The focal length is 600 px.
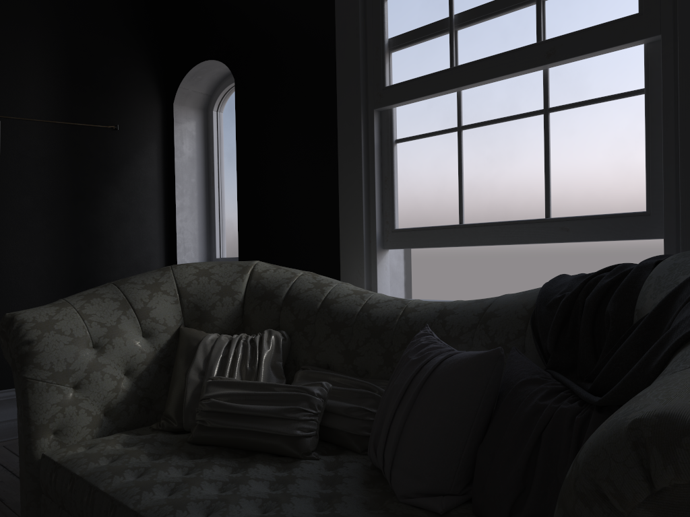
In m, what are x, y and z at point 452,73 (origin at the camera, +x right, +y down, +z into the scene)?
(0.49, -0.90, 2.73)

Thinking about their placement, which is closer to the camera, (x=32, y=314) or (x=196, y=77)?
(x=32, y=314)

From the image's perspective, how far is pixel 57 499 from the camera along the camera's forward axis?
2104 millimetres

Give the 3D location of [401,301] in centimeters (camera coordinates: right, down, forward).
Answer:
(23, 13, 244)

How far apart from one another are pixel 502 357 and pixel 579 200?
1.10 metres

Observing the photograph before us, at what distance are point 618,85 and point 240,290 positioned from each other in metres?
1.80

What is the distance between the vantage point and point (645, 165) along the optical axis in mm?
2231

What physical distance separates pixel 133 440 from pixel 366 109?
1939mm

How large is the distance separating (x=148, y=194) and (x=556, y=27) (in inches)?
129

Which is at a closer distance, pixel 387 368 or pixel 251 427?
pixel 251 427

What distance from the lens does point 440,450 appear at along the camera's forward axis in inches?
63.3

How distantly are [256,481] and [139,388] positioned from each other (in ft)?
3.19

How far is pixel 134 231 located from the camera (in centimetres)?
455

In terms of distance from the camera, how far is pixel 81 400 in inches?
94.5

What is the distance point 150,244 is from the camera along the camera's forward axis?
15.2 ft

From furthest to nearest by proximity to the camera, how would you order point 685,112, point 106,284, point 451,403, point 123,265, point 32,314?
point 123,265 → point 106,284 → point 32,314 → point 685,112 → point 451,403

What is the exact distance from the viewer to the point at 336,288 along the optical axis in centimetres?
266

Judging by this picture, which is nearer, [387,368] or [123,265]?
[387,368]

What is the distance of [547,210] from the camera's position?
98.2 inches

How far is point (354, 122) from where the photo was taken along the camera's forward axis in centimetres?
313

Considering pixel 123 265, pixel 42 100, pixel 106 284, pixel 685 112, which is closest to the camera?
pixel 685 112

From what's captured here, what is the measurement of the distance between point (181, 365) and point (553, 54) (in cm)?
198

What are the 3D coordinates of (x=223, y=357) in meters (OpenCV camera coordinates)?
(-0.51, 0.36, 2.49)
